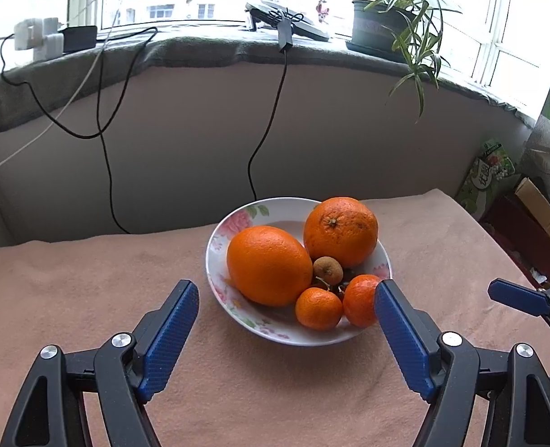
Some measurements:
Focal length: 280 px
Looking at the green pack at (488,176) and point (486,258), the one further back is the green pack at (488,176).
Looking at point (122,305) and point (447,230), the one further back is point (447,230).
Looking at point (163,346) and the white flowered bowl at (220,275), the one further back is the white flowered bowl at (220,275).
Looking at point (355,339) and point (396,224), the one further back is point (396,224).
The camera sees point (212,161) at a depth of 41 cm.
